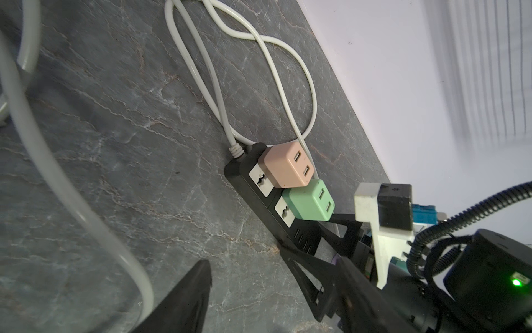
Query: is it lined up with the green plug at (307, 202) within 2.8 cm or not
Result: no
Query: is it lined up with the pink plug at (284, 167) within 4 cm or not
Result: yes
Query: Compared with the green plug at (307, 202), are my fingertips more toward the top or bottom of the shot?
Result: The fingertips are closer to the bottom edge than the green plug at (307, 202).
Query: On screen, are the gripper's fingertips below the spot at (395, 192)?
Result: Yes.
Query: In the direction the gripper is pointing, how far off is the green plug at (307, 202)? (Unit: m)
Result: Approximately 0.100 m.
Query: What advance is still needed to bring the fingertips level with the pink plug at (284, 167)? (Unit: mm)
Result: The pink plug at (284, 167) is 101 mm ahead.
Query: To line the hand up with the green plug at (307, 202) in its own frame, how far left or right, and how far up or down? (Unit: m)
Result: It's 0.043 m to the right and 0.036 m down in the gripper's frame.
